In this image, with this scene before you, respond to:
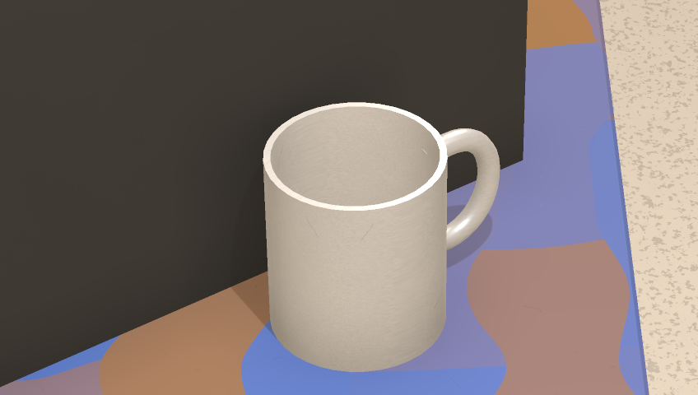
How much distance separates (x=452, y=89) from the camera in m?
1.180

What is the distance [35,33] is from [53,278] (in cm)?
12.1

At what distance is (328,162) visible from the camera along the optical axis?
3.727 ft

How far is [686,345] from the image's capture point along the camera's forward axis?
220.3 centimetres

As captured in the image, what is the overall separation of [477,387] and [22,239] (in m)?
0.199

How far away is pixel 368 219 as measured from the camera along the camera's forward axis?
1.065 m

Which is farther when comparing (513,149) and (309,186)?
(513,149)

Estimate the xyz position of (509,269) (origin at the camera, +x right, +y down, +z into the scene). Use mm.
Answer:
(71, 32, 1167)

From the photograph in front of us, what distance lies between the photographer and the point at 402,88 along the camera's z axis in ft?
3.809

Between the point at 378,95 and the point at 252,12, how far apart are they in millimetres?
92

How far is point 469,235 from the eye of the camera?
1.154 metres

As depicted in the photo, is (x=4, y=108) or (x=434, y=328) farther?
(x=434, y=328)

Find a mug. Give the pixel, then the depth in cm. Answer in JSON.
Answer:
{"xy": [370, 255], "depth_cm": 107.7}

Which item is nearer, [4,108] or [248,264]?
[4,108]

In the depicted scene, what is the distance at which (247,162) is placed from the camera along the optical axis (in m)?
1.128

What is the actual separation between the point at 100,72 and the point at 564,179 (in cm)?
26.2

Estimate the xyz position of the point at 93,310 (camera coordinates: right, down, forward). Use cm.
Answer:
(-10.8, 4.8, 111.9)

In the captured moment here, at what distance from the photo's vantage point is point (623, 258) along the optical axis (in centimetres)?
117.2
